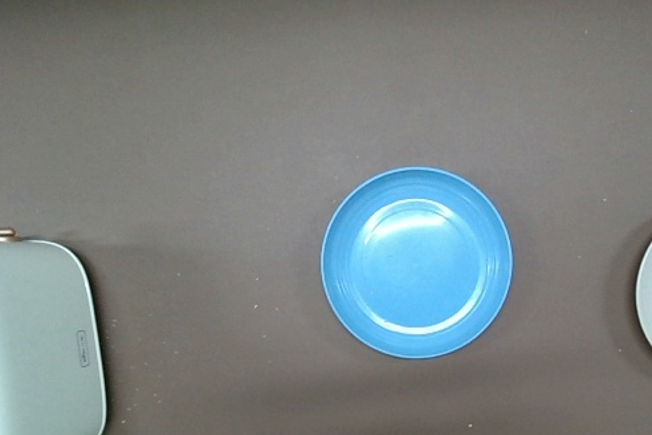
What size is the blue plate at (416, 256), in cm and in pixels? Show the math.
Real span ~ 19.8 cm
Edges: (349, 330), (484, 195)
Span in the image = sqrt((484 - 349)**2 + (330 - 195)**2) = 191 px
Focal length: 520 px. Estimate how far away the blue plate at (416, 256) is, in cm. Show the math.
Distance = focal length * real span / span in the image = 520 * 19.8 / 191 = 53.9 cm
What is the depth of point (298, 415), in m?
0.569
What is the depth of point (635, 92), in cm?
54.3
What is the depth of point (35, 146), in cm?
54.9
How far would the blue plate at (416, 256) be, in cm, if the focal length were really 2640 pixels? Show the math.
Distance = focal length * real span / span in the image = 2640 * 19.8 / 191 = 273.7 cm
